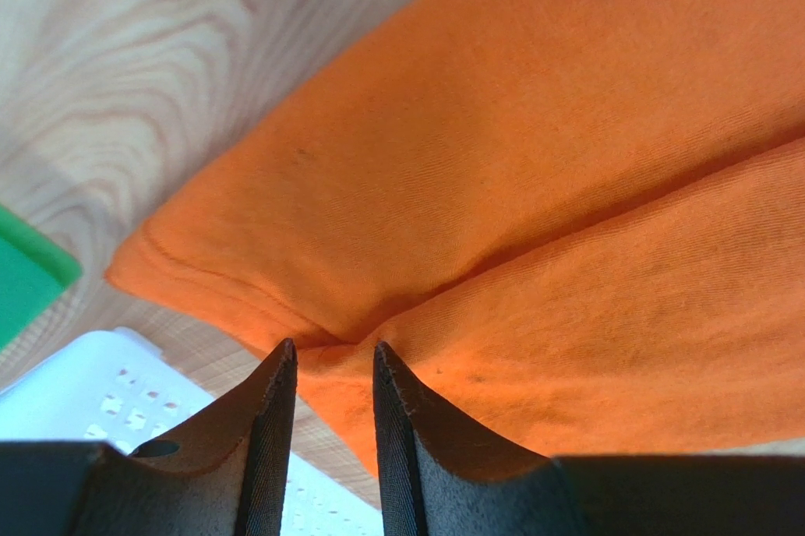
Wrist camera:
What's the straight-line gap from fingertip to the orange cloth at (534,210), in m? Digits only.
0.067

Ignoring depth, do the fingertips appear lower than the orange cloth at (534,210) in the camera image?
yes

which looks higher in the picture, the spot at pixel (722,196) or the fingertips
the spot at pixel (722,196)

